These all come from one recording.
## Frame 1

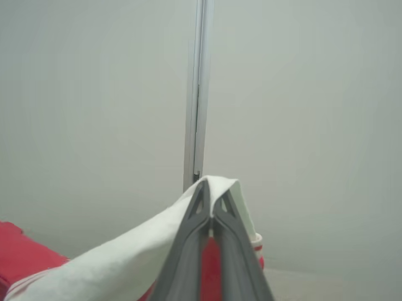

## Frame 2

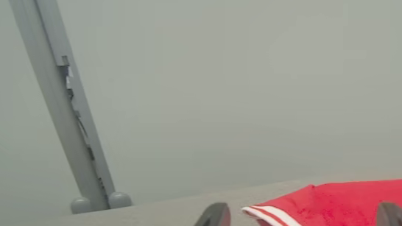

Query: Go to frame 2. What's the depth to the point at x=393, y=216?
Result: Approx. 84mm
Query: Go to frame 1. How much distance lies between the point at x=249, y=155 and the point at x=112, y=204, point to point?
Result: Approx. 566mm
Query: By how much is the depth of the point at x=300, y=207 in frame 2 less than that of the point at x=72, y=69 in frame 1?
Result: 564mm
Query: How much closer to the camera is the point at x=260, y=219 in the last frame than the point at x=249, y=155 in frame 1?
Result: 466mm
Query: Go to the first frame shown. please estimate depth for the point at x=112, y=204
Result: Approx. 815mm
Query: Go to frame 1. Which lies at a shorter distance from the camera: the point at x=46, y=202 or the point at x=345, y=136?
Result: The point at x=345, y=136
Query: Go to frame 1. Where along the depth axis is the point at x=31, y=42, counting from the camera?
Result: Approx. 814mm
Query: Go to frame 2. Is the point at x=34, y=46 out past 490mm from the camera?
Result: Yes
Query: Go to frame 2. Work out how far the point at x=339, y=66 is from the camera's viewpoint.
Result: Approx. 702mm
